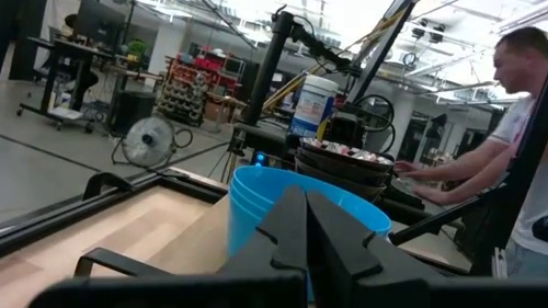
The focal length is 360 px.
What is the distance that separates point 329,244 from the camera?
7.6cm

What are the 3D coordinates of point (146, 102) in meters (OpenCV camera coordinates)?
(-1.507, -0.610, 4.170)

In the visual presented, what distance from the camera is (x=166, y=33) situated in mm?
5146

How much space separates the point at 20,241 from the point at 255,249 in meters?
0.540

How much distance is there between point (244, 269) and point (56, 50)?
433.5cm

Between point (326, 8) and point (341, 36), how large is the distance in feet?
1.473

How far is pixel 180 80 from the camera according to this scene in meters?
4.891

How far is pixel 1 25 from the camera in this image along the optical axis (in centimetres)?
391.7

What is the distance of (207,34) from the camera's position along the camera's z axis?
206.56 inches

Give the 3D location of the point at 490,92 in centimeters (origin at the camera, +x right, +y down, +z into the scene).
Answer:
(287.7, -81.7, 464.2)

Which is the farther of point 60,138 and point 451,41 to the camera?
point 451,41

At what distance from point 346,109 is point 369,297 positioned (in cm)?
58.7

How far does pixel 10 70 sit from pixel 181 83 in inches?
78.18

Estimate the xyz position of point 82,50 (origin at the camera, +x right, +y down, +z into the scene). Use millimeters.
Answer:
(-2012, -1084, 3680)

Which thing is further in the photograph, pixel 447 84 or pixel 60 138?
pixel 447 84

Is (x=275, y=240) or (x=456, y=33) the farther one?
(x=456, y=33)

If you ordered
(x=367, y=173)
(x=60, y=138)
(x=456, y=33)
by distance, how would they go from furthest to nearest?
(x=456, y=33)
(x=60, y=138)
(x=367, y=173)

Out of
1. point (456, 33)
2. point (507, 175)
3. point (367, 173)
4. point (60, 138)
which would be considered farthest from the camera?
point (456, 33)

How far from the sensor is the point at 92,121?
3.878 metres

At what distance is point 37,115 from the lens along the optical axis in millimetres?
3587

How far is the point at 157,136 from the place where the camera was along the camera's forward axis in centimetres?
332.2

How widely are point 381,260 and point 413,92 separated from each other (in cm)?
524.3

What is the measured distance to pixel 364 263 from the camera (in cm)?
6.4
